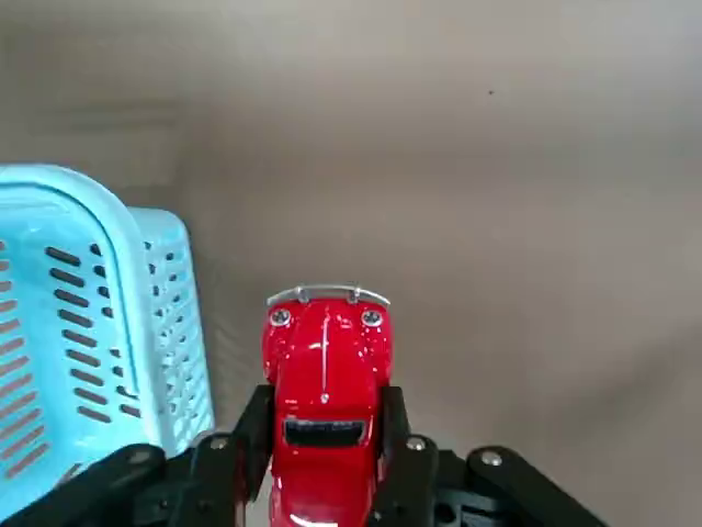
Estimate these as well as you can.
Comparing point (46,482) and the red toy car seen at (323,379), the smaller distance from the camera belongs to the red toy car seen at (323,379).
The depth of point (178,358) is 36.1 cm.
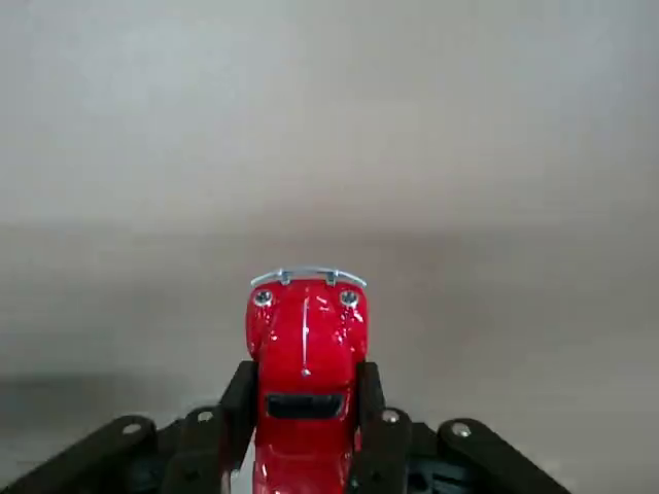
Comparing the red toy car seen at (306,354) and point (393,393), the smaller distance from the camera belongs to the red toy car seen at (306,354).
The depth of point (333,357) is 13.0 cm.
